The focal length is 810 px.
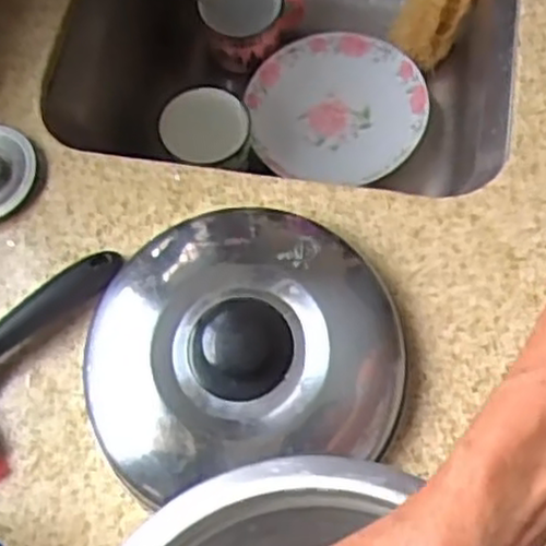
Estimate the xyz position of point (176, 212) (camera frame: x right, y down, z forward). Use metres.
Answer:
(-0.073, -0.046, 0.608)

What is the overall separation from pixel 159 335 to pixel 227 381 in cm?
5.8

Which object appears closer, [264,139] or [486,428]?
[486,428]

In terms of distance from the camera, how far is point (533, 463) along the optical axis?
33.2 cm

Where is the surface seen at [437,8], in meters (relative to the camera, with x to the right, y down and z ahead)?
(0.168, -0.271, 0.806)

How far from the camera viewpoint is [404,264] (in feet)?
1.897

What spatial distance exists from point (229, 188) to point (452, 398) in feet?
0.728

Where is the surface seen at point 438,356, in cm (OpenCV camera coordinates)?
(11.2, 5.5, 55.4)

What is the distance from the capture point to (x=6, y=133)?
24.78 inches

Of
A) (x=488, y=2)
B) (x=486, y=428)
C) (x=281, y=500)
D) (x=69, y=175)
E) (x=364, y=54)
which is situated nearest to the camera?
(x=486, y=428)

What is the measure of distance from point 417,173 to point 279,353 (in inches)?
15.91

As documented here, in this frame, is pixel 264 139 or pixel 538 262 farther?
pixel 264 139

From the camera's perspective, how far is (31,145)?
62.8 cm

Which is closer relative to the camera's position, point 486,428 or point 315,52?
point 486,428

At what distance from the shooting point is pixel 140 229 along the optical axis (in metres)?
0.607

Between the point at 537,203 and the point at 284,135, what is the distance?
0.341 m

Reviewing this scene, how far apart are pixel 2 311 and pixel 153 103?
1.149 ft

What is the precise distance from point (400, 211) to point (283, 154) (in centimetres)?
28.4

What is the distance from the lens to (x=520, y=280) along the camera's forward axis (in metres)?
0.567

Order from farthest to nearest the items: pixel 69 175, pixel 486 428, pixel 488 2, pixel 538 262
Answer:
pixel 488 2 → pixel 69 175 → pixel 538 262 → pixel 486 428

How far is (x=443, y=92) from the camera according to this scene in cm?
86.4

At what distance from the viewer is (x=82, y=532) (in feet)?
1.761

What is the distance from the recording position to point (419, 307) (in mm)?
568
